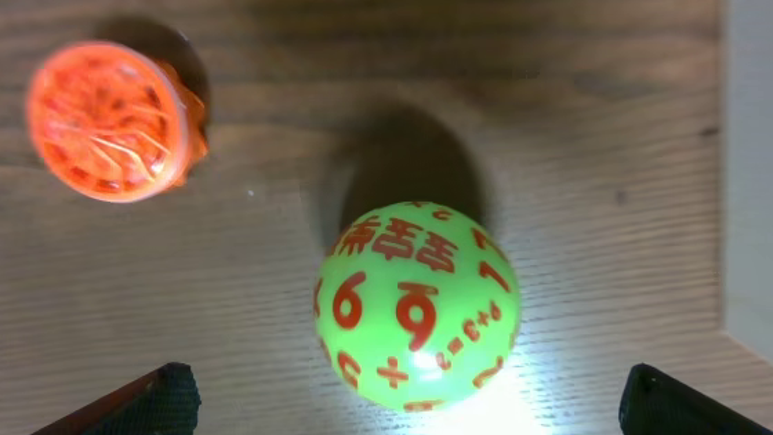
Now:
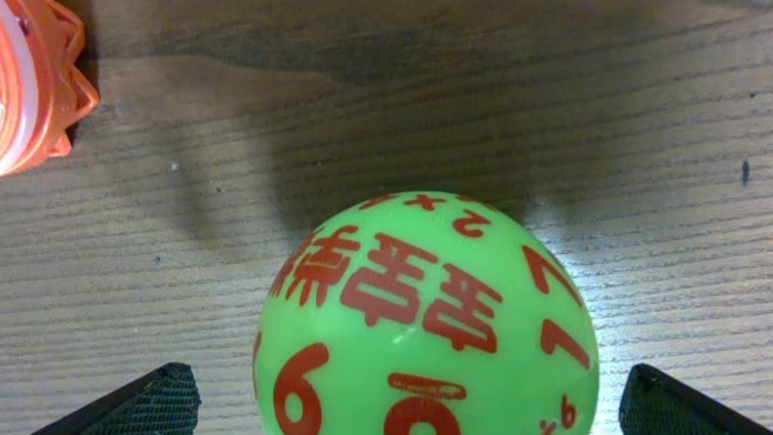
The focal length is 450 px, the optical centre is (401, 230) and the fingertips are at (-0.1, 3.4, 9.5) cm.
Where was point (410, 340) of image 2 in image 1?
[409, 266]
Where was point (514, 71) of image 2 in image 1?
[468, 134]
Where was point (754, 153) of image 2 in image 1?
[624, 184]
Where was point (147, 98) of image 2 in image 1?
[237, 149]
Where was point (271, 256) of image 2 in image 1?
[311, 254]
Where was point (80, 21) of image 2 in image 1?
[203, 104]
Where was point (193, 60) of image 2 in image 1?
[271, 126]
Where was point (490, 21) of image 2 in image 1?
[453, 105]
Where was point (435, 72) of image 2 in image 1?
[419, 135]
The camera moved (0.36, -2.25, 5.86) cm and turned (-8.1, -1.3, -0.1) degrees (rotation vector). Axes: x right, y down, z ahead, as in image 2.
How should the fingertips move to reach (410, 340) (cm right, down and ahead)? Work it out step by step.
Match in image 1: (409, 266)
Lens distortion: small
Corrected for the turn = (409, 266) rotated by (8.1, 1.3, 0.1) degrees = (419, 202)
Disparity in y = 202 − 340 = -138 px
Pixels from centre = 202 − 230 = -28 px
Depth = (focal length × move down − pixels from centre × move ahead) / disparity = (450 × (-2.25) − (-28) × 5.86) / (-138) = (-1012.5 − (-164.08)) / (-138) = -848.42 / (-138) = 6.1 cm
Right of the camera = (x − centre x) × depth / focal length = (410 − 401) × 6.1 / 450 = 0.1 cm
Down from the camera = (y − centre y) × depth / focal length = (340 − 230) × 6.1 / 450 = 1.5 cm
Offset = (right, down, depth) − fingertips = (0.1, 1.5, 6.1) − (-0.1, 3.4, 9.5) = (0.2, -1.9, -3.4) cm
Between the fingers? no
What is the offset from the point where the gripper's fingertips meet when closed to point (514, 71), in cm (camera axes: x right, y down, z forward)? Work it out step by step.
Match in image 1: (468, 134)
Lens distortion: small
Corrected for the turn = (468, 134) rotated by (8.1, 1.3, 0.1) degrees = (482, 65)
Disparity in x = 482 − 514 = -32 px
Pixels from centre = 482 − 401 = 81 px
Depth = (focal length × move right − pixels from centre × move ahead) / disparity = (450 × 0.36 − 81 × 5.86) / (-32) = (162 − 474.66) / (-32) = -312.66 / (-32) = 9.8 cm
Right of the camera = (x − centre x) × depth / focal length = (514 − 401) × 9.8 / 450 = 2.5 cm
Down from the camera = (y − centre y) × depth / focal length = (71 − 230) × 9.8 / 450 = -3.5 cm
Offset = (right, down, depth) − fingertips = (2.5, -3.5, 9.8) − (-0.1, 3.4, 9.5) = (2.6, -6.9, 0.3) cm
Between the fingers? no
